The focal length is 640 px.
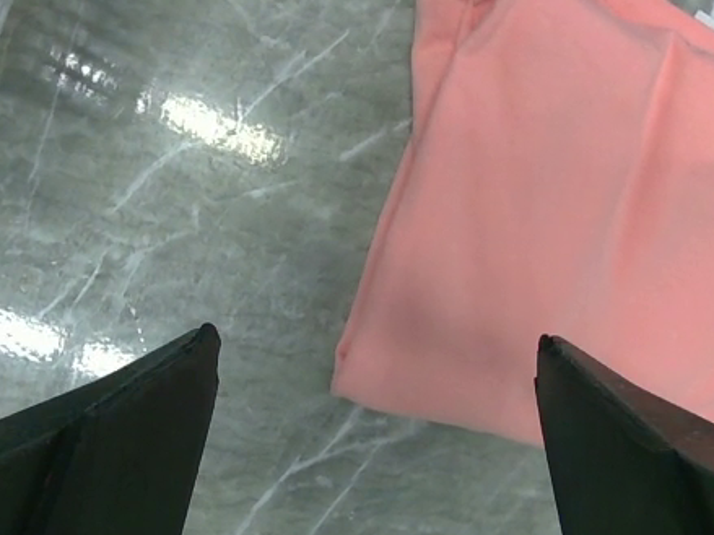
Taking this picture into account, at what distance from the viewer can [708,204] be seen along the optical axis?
301 millimetres

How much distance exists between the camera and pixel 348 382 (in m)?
0.289

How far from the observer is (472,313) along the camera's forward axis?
0.284 meters

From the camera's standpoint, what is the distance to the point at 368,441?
0.313 m

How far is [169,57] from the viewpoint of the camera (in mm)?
280

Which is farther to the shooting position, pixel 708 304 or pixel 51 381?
pixel 708 304

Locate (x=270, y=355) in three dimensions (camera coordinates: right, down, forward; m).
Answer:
(-0.040, 0.041, 0.301)

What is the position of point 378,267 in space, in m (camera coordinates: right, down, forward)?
(0.010, 0.000, 0.285)

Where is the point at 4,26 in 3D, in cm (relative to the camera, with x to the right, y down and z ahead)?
(-14.4, -9.9, 26.9)

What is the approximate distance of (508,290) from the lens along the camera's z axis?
0.936 feet

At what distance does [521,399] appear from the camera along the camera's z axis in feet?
0.971

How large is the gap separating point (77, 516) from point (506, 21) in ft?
0.784

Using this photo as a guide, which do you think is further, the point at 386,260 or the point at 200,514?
the point at 200,514

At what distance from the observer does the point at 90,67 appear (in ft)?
0.903

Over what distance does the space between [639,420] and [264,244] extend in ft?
0.734

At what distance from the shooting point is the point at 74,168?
10.98 inches

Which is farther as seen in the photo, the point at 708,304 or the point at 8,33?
the point at 708,304

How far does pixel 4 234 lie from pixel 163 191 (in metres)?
0.067

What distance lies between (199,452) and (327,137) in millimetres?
186

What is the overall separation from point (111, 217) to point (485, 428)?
0.194m

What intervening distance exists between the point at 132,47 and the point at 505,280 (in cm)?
19.0
